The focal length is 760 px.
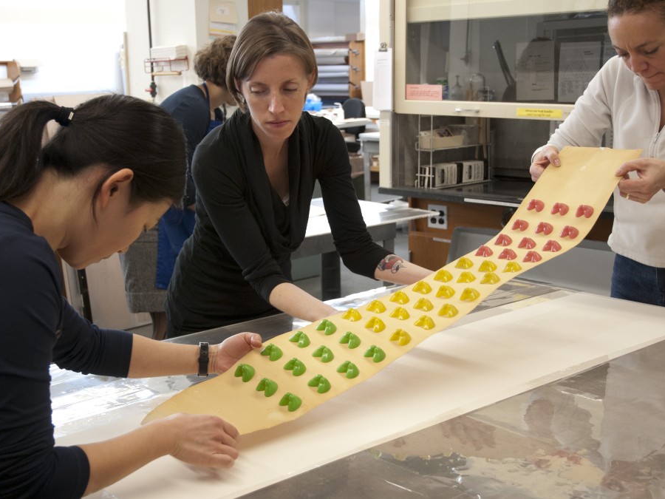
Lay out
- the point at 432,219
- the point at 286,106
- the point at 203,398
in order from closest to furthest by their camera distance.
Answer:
the point at 203,398 < the point at 286,106 < the point at 432,219

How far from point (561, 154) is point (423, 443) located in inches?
39.1

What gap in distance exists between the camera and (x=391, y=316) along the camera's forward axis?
1.40 m

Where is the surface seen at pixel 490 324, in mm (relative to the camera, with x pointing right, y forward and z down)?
(327, 1583, 155)

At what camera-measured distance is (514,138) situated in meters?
3.13

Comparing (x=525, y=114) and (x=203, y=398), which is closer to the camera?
(x=203, y=398)

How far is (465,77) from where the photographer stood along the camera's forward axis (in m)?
3.03

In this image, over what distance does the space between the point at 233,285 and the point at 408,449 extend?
0.70 metres

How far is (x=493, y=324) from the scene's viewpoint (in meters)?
1.58

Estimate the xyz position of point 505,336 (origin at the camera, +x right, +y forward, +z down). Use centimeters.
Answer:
(34, 149, 17)

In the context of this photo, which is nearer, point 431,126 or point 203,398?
point 203,398

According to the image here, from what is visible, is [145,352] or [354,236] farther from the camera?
[354,236]

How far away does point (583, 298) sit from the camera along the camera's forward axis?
1.77m

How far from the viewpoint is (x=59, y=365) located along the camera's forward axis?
1.12 metres

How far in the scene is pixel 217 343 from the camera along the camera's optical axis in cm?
146

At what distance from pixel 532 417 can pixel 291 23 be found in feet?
2.81

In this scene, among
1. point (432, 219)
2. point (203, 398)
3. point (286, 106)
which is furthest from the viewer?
point (432, 219)

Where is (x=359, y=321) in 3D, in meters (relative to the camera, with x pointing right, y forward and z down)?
(0.05, 1.39, 0.13)

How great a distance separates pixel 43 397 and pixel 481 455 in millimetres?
544

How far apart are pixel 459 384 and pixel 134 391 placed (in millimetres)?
535

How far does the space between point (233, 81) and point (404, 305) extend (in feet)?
1.81

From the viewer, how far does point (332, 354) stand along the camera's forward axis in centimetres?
125

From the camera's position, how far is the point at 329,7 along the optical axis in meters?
9.57
